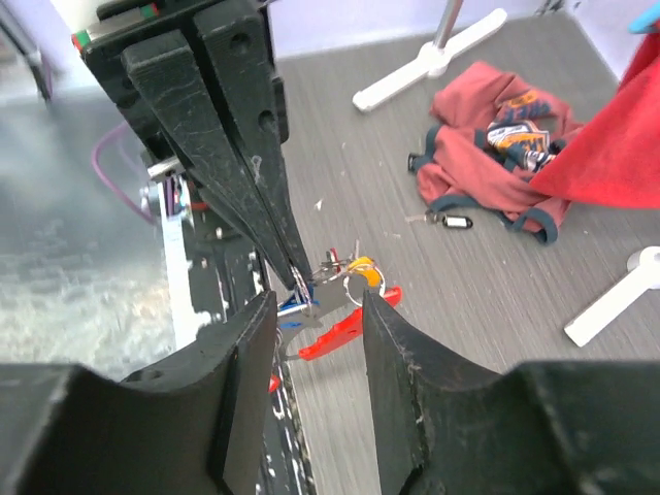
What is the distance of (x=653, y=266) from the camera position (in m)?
0.568

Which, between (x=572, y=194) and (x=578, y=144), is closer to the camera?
(x=578, y=144)

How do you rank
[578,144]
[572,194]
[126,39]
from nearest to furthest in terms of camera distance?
1. [126,39]
2. [578,144]
3. [572,194]

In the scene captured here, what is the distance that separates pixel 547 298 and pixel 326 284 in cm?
49.4

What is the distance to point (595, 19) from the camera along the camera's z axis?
78.5 centimetres

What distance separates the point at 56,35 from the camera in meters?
0.662

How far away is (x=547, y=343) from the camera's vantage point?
553 millimetres

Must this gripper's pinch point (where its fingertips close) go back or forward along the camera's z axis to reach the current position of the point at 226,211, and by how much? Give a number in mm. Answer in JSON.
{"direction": "forward", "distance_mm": 69}

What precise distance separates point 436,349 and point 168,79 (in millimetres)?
122

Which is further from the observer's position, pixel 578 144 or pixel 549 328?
pixel 549 328

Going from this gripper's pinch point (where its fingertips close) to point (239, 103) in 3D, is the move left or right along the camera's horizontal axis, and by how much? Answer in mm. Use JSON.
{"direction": "left", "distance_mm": 30}

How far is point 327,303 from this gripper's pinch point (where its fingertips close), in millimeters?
61

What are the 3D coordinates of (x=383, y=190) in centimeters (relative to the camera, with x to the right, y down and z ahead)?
(9.3, -9.8, 64.2)

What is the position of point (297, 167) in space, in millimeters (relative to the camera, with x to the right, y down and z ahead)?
(-43, -137, 655)

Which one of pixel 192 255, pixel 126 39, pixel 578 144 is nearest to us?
pixel 126 39

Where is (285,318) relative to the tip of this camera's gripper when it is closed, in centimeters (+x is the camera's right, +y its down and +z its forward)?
(-1.8, 1.6, 5.7)

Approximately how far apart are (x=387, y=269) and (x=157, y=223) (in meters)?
0.350

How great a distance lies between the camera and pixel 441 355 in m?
0.086

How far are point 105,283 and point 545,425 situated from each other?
2.066ft

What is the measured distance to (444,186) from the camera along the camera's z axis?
2.035ft

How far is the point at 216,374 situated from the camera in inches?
2.90

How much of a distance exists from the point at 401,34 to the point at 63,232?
2.273 ft

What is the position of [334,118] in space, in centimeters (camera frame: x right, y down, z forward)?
(1.8, -23.1, 69.6)

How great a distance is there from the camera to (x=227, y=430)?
2.94 inches

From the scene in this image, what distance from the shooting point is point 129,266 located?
581 mm

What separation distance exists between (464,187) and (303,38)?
0.451 metres

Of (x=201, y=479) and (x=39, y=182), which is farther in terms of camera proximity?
(x=39, y=182)
